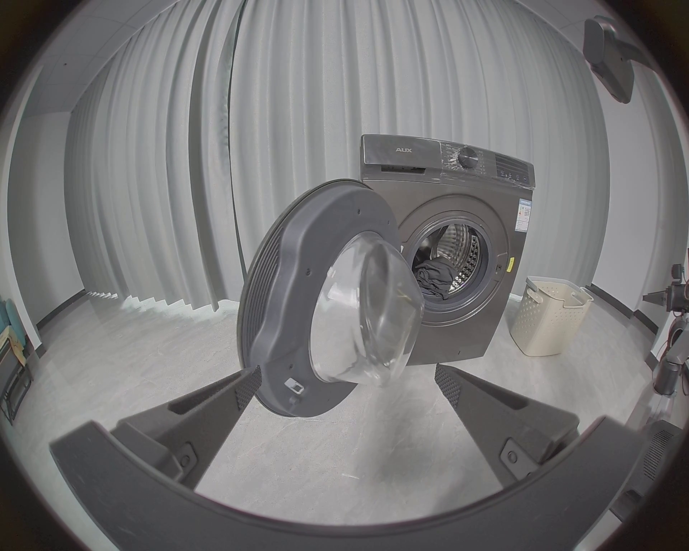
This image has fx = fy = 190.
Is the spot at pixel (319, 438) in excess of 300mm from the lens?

yes

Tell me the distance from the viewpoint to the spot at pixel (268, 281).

About 197mm.

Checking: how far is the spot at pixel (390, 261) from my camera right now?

The spot at pixel (390, 261) sits about 324mm away.

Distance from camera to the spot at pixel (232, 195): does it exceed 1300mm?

no

